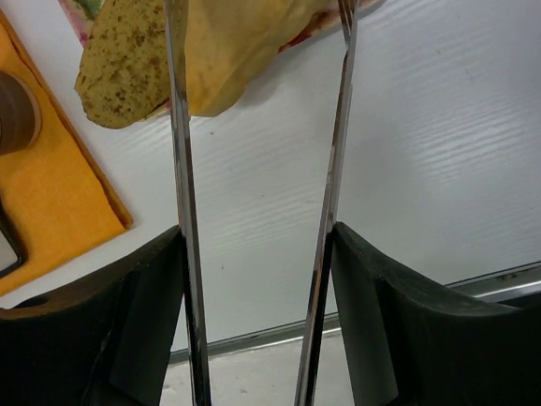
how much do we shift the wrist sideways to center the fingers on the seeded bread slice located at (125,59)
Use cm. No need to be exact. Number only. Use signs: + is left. 9
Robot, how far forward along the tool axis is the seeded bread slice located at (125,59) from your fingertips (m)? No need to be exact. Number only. 0.13
